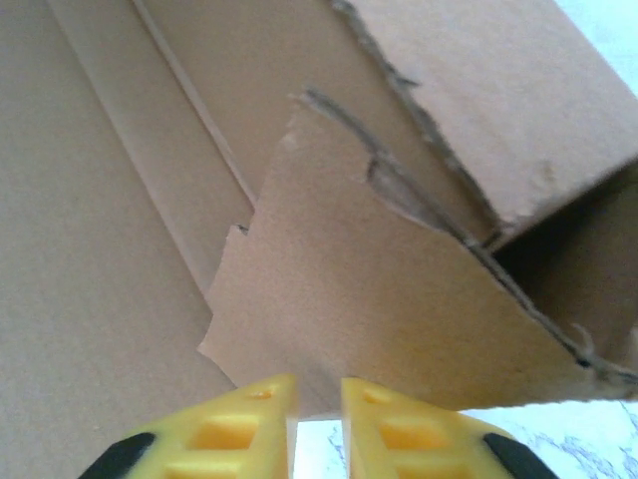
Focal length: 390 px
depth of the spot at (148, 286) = 18.7cm
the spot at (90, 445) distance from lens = 15.8cm
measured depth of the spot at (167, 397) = 17.2cm
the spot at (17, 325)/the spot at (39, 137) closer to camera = the spot at (17, 325)
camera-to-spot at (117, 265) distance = 18.7cm
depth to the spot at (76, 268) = 18.2cm
